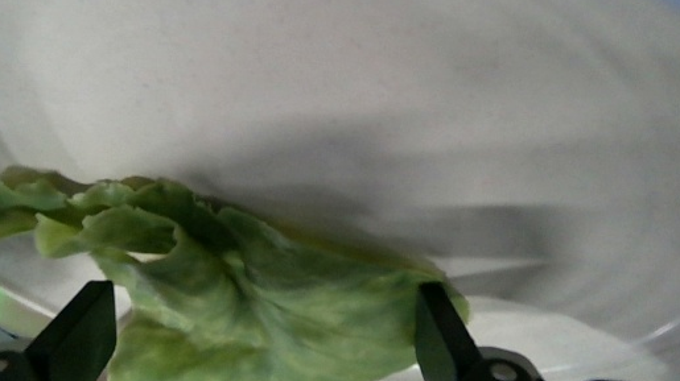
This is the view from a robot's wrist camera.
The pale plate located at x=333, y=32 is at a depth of 79 millimeters.
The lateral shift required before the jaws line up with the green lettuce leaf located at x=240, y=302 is 6 millimeters to the left.
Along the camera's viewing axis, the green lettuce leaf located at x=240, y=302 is 143 millimeters out.
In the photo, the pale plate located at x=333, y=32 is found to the right of the gripper.
